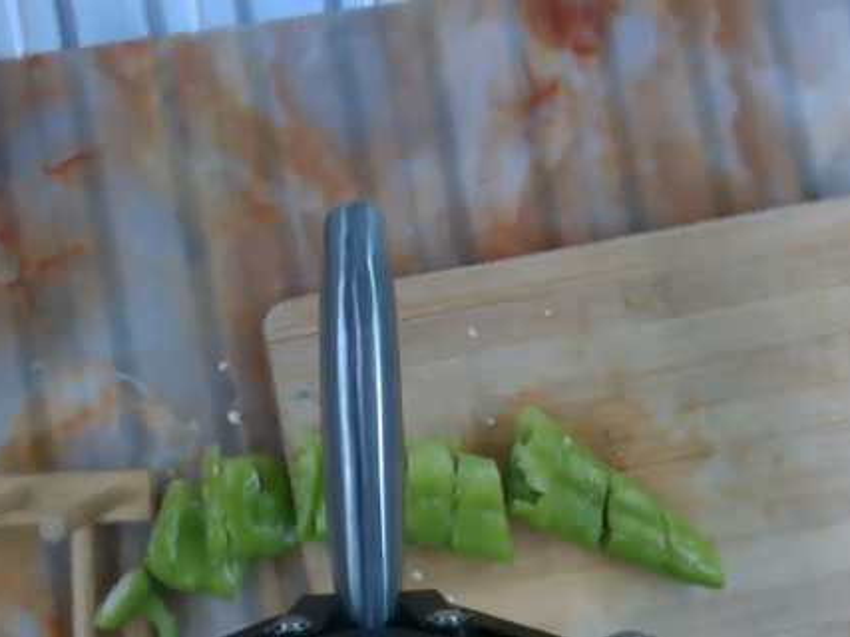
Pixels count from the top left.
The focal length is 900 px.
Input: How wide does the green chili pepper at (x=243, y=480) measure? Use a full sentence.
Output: A gripper closing on the green chili pepper at (x=243, y=480) needs an opening of about 3.6 centimeters.
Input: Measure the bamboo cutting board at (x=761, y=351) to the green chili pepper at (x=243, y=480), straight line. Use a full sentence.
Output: In the real scene, the bamboo cutting board at (x=761, y=351) and the green chili pepper at (x=243, y=480) are separated by 23.2 centimeters, point to point.
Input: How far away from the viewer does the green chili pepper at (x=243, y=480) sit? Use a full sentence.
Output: The distance between the lens and the green chili pepper at (x=243, y=480) is 38.1 centimeters.
